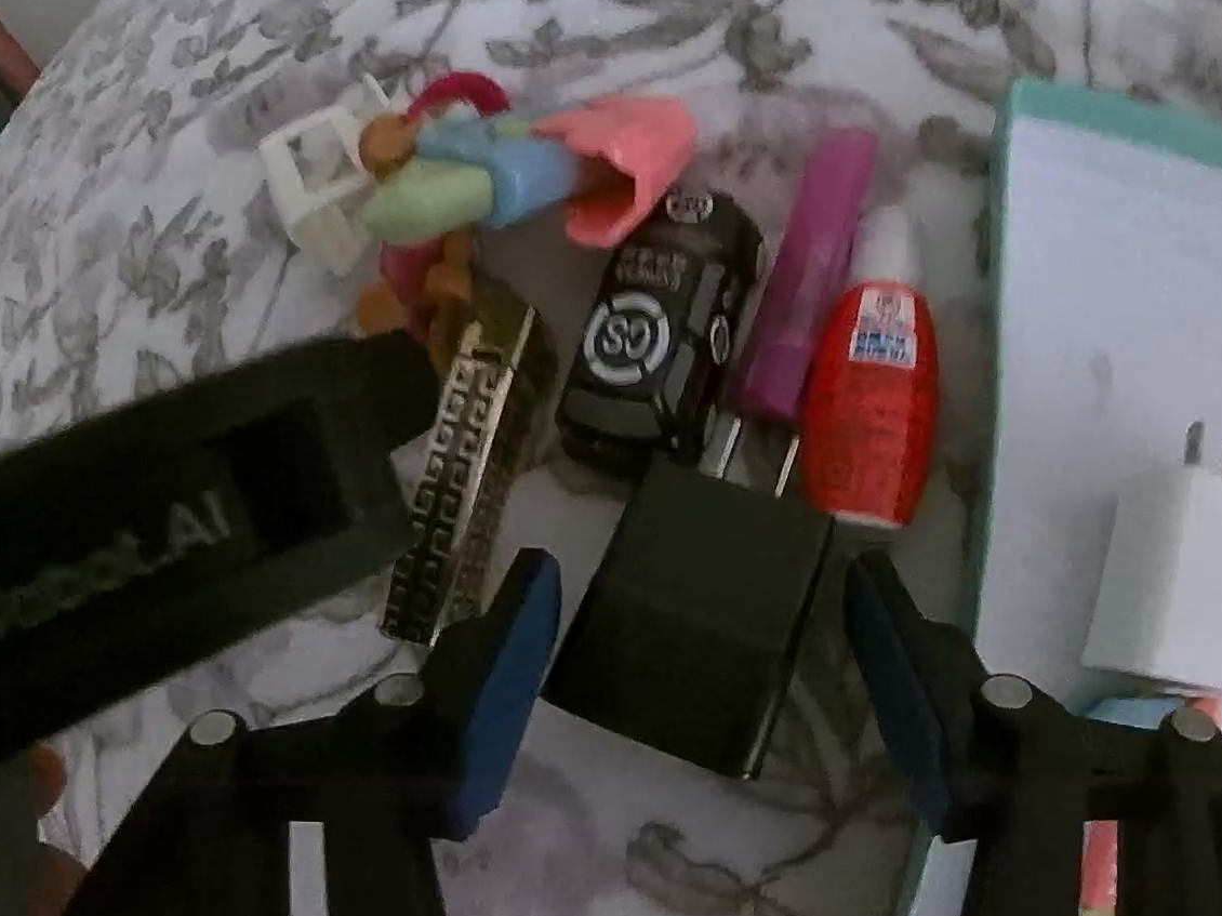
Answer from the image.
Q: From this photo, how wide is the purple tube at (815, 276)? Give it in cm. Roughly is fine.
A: About 2 centimetres across.
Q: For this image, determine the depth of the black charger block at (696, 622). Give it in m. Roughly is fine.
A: The camera is 0.11 metres from the black charger block at (696, 622).
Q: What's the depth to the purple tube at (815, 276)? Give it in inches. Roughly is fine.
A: It's about 6 inches away.
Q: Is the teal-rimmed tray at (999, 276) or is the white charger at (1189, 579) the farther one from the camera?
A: The teal-rimmed tray, I'd say.
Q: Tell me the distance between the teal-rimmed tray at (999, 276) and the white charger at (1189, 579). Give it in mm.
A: The distance is about 72 millimetres.
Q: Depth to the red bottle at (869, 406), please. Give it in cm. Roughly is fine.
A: The camera is 13 centimetres from the red bottle at (869, 406).
